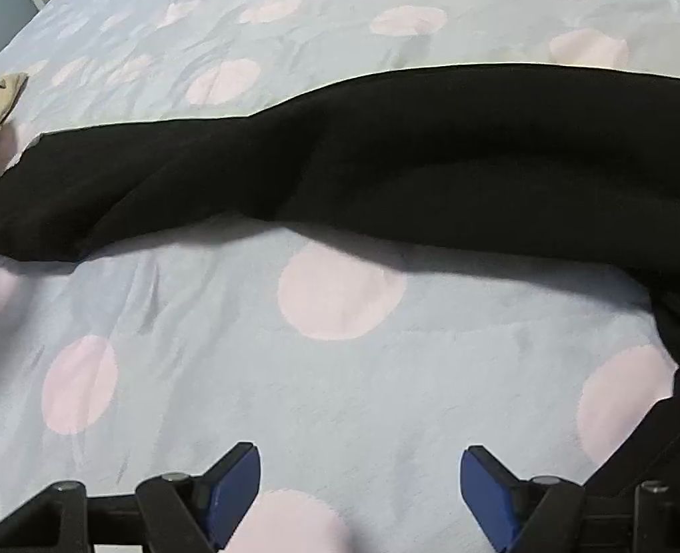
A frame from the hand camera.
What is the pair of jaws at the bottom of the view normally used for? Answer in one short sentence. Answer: They are used for gripping and picking up objects.
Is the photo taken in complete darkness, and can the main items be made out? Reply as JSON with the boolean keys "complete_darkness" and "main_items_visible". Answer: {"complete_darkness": false, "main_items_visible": true}
I'm trying to figure out how much farther back the dotted bed sheet near (345, 19) is than point (246, 531). Any idea (meters)? Roughly is fine. Reply in plain English. Answer: Around 0.24 metres deeper.
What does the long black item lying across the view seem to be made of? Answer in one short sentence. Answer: It seems to be made of fabric.
